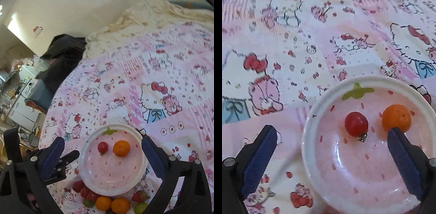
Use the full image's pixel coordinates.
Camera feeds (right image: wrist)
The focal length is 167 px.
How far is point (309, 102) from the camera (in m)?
0.217
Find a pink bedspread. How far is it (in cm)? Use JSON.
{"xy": [303, 32], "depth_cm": 29.5}
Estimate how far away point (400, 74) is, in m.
0.243
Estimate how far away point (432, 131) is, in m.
0.207
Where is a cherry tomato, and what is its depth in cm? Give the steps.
Position in the image: (356, 123)
Edges: (349, 112), (362, 135)
Size in pixels = sqrt((362 - 349)**2 + (135 - 112)**2) = 26 px
Physical size ~ 3.3 cm
Distance from the camera = focal length * physical size / size in pixels = 167 * 3.3 / 26 = 21.2 cm
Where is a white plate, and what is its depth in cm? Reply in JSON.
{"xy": [308, 127], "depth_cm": 19.5}
